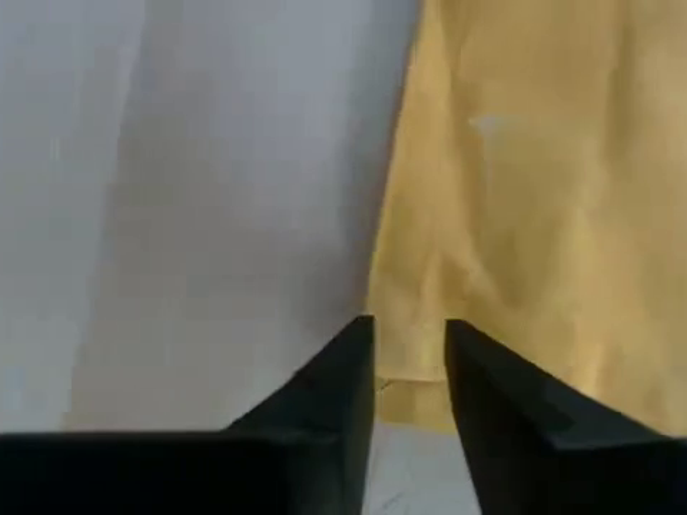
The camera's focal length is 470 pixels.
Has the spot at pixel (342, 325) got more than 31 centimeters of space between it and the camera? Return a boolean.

False

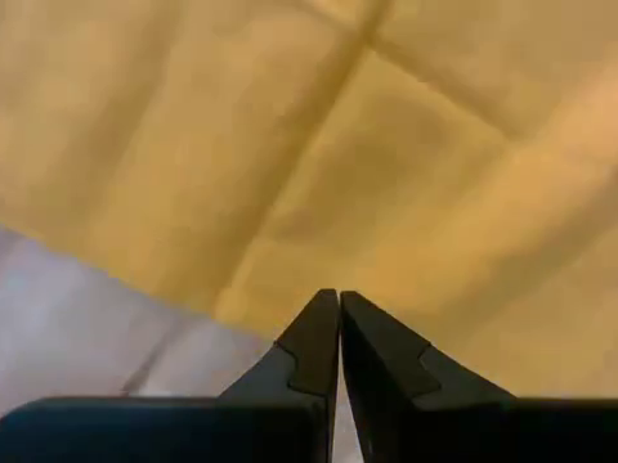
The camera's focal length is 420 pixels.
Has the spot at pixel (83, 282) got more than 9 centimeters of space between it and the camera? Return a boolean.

True

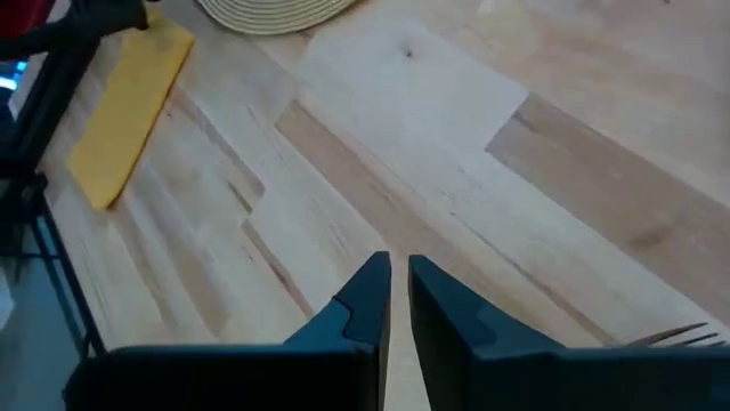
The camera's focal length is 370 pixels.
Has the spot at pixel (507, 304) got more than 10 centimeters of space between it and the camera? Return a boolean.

True

